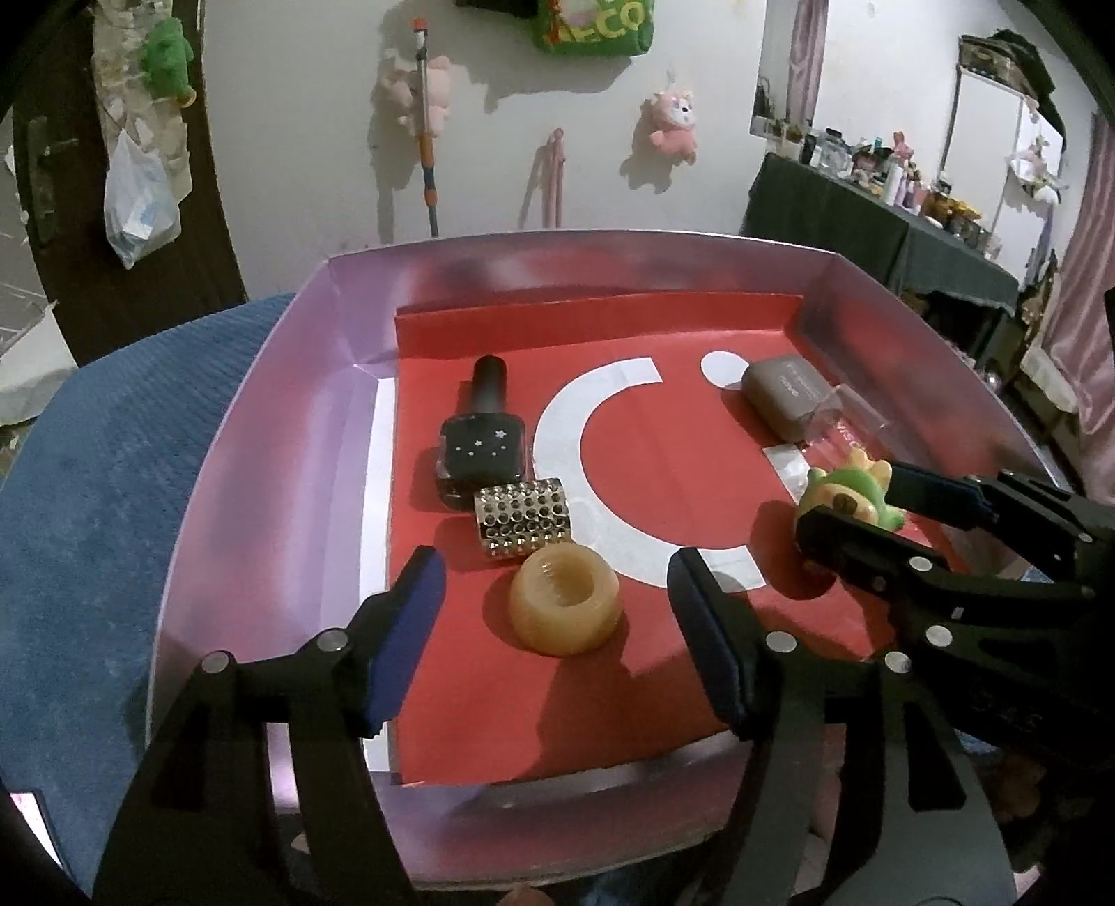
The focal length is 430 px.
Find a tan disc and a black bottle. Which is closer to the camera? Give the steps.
Tan disc: pixel (566, 608), depth: about 12.2 cm
Black bottle: pixel (486, 442), depth: about 16.2 cm
Comparison: 12.2 < 16.2
Closer to the camera: tan disc
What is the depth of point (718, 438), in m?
0.196
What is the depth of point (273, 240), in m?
1.054
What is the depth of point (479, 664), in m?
0.123
